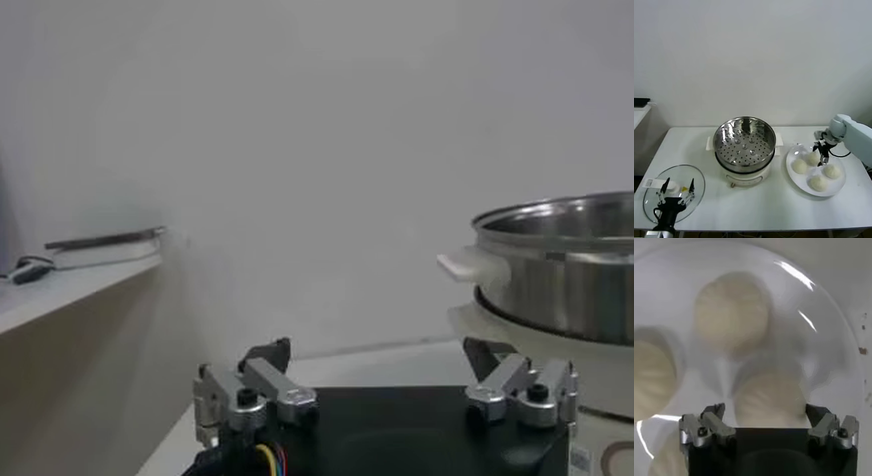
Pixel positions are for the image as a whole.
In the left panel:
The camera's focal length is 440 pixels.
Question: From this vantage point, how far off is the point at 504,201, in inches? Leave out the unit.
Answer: 26.4

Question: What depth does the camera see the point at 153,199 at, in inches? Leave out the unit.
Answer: 29.1

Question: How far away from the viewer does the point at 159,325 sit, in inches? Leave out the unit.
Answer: 30.4

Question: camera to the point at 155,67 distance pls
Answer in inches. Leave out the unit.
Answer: 27.9

